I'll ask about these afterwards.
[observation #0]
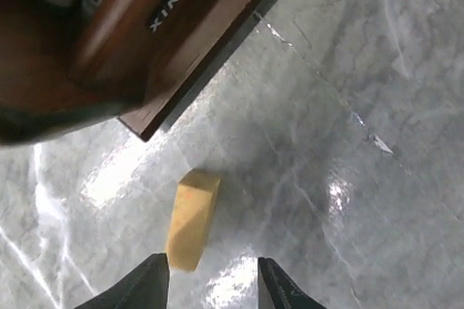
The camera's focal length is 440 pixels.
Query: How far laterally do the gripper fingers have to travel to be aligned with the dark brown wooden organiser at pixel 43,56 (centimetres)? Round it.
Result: 4 left
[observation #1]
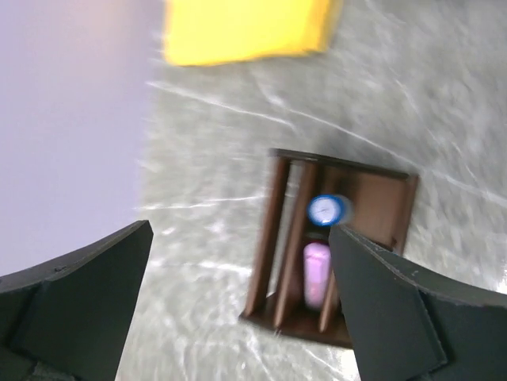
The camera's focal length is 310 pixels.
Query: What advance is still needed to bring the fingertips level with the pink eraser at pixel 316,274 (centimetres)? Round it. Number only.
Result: 5
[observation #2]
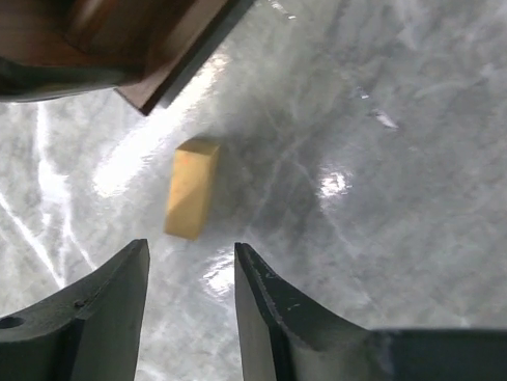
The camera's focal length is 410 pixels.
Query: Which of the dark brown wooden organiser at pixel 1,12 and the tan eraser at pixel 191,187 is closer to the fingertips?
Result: tan eraser
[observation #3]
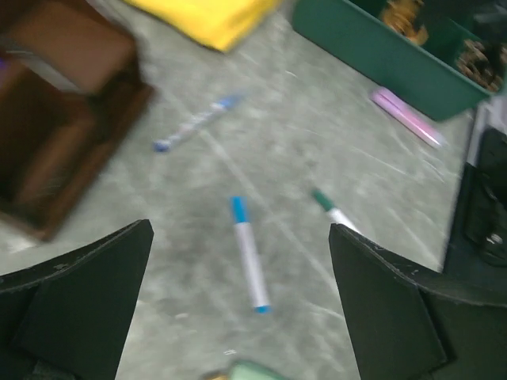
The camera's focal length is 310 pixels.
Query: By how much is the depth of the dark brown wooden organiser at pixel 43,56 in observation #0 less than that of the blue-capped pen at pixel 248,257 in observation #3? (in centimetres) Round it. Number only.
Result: 22
